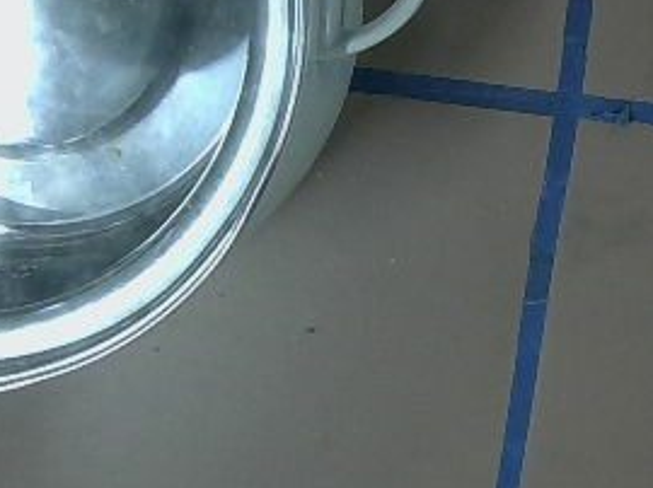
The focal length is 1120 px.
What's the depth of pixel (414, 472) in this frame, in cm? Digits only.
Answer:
49.3
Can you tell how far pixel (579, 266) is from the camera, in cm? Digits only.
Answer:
45.8
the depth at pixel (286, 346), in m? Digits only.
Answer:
0.485
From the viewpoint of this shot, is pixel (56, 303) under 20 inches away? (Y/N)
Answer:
Y
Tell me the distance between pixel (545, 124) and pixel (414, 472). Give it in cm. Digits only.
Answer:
16.3
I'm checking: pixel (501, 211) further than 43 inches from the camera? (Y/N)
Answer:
N
